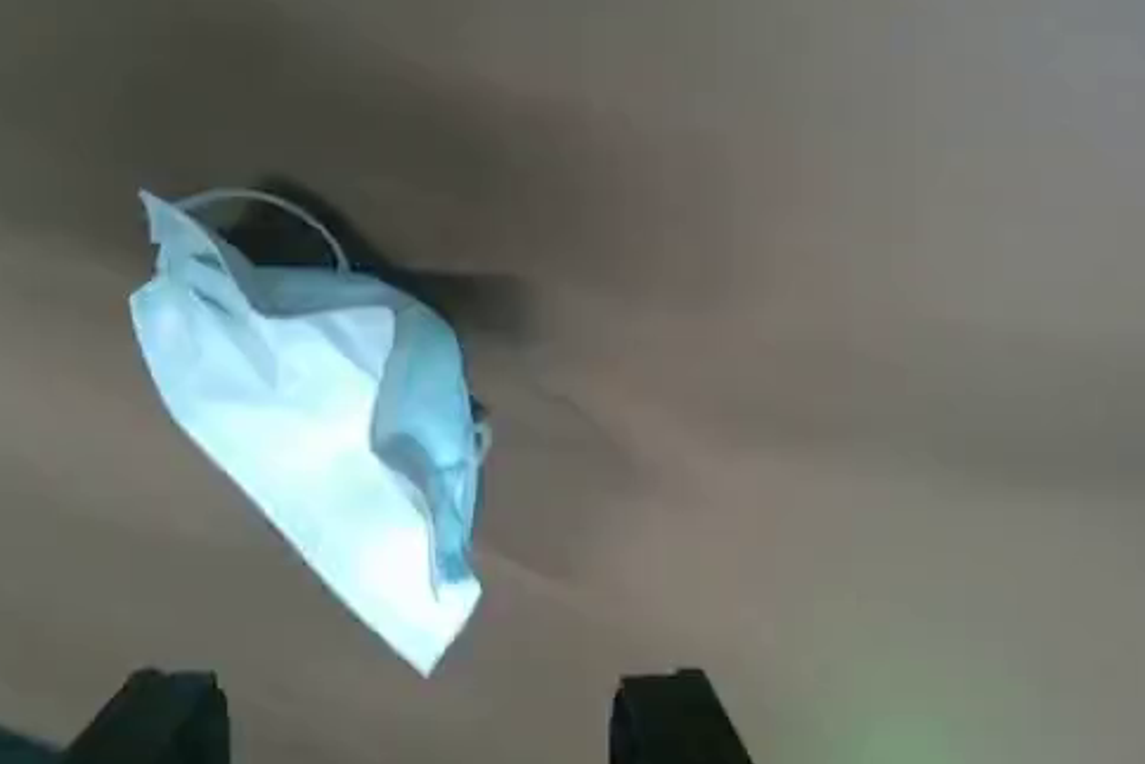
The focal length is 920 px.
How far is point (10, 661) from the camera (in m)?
0.59
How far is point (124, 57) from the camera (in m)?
0.26
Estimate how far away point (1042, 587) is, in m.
0.30
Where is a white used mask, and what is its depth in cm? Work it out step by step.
Pixel: (318, 384)
Endpoints: (144, 193), (468, 541)
Size in pixels = sqrt((468 - 144)^2 + (541 - 193)^2) = 475 px
Physical size: about 14.2 cm
Distance from the camera = focal length * physical size / size in pixels = 920 * 14.2 / 475 = 27.5 cm
